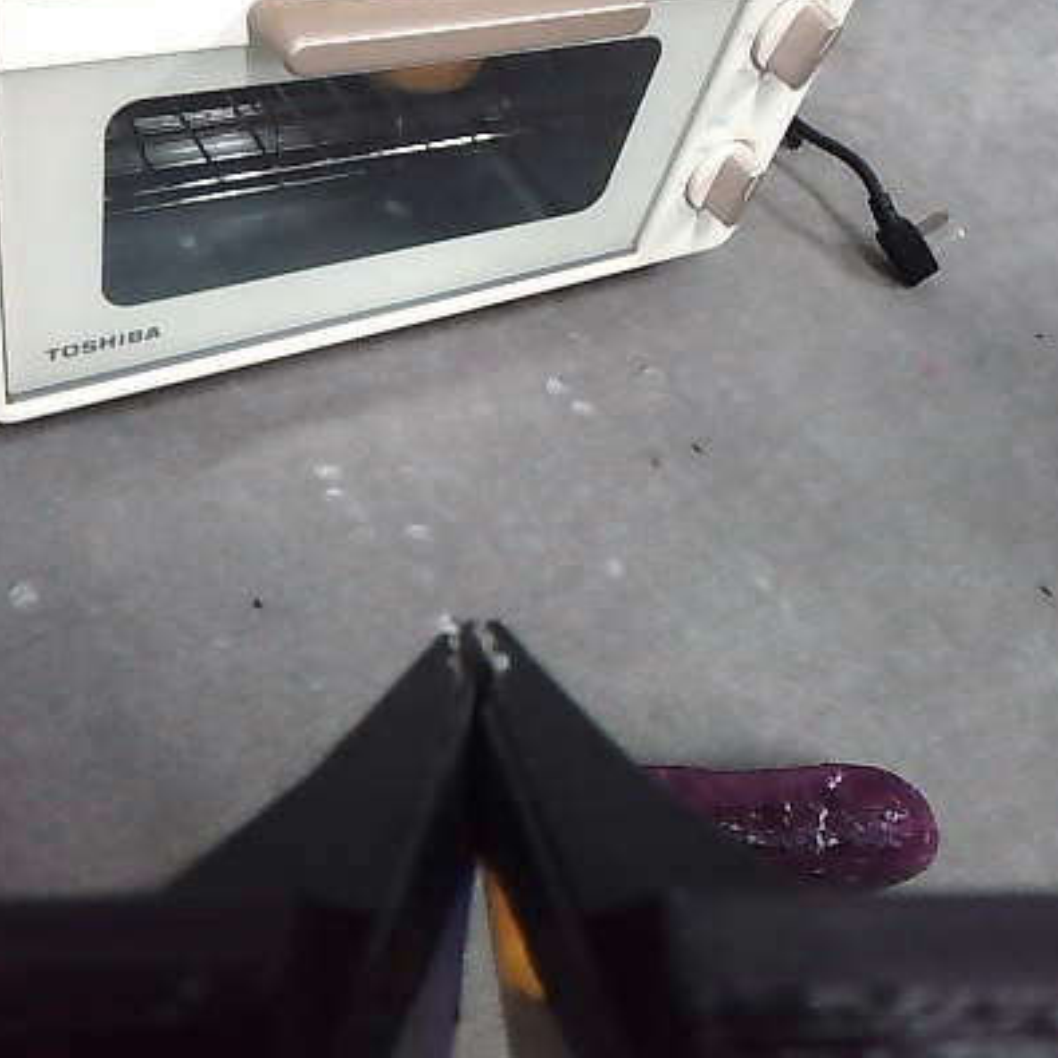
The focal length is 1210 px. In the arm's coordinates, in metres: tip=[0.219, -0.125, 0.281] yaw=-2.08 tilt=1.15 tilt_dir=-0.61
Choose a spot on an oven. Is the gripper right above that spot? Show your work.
Oven: at (320, 68)
Spot straight below the gripper: below the image
Offset right in the image ≈ -0.029 m
Offset up in the image ≈ 0.254 m
Image right, in the arm's axes = (cos(yaw), sin(yaw)) = (cos(-2.08), sin(-2.08)) = (-0.487, -0.873)
Image up, in the arm's axes = (-sin(yaw), cos(yaw)) = (0.873, -0.487)
Move = offset right × image right + offset up × image up = -0.029 × (-0.487, -0.873) + 0.254 × (0.873, -0.487) = (0.236, -0.098) m
Target = tip + move = (0.219, -0.125) + (0.236, -0.098) = (0.455, -0.223) m
Distance to move = √(0.236² + (-0.098)²) = 0.256 m
Lined up (within 0.02 m)? 0.256 ≥ 0.02, so no
